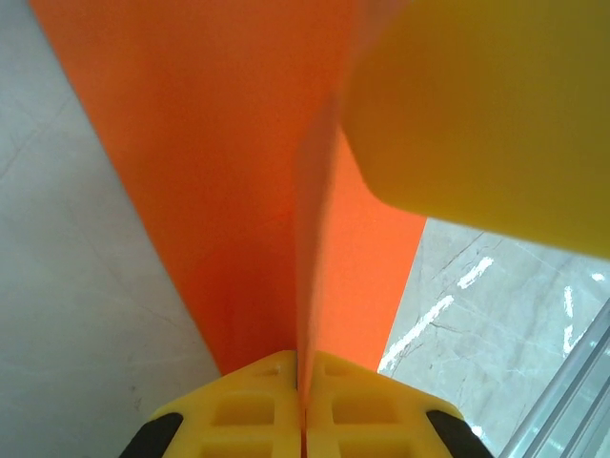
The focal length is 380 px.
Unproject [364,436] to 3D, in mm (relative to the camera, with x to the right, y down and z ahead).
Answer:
(10, 32, 57)

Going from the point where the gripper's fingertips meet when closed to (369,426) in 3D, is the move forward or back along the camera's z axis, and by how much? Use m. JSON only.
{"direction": "back", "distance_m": 0.034}

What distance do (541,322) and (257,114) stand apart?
15.8 centimetres

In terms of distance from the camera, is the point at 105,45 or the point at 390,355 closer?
the point at 105,45

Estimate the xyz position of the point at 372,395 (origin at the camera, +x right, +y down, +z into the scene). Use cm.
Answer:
(1.4, 3.1, 6.9)

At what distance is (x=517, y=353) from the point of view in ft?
0.516

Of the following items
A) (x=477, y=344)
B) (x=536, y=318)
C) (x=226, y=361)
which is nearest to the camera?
(x=226, y=361)

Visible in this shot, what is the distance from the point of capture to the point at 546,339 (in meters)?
0.170

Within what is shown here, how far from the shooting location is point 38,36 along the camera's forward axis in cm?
6.3

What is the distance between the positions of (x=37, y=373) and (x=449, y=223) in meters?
0.118

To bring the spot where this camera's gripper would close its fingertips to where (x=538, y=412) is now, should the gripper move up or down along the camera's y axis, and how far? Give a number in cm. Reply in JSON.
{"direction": "down", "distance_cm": 5.0}

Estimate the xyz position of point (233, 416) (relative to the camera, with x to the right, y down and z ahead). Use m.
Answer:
(-0.013, 0.035, 0.070)

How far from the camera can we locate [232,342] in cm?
8.8

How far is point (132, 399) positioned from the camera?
0.251 ft

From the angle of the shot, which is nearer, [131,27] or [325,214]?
[131,27]

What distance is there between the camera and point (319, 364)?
80 mm

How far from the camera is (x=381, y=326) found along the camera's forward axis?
0.114 m

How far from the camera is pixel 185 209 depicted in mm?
79

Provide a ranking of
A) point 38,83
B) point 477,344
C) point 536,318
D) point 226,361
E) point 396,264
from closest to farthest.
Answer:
point 38,83 → point 226,361 → point 396,264 → point 477,344 → point 536,318

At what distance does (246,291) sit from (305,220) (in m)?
0.027

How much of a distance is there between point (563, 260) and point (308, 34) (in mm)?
157

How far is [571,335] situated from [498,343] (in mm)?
65

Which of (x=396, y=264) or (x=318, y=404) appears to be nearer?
(x=318, y=404)

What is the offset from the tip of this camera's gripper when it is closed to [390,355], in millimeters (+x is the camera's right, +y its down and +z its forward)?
(28, 4, 24)

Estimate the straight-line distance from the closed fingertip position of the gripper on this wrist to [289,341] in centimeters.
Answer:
0.9

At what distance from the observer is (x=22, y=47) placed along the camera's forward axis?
62 millimetres

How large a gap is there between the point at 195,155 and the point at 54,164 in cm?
2.6
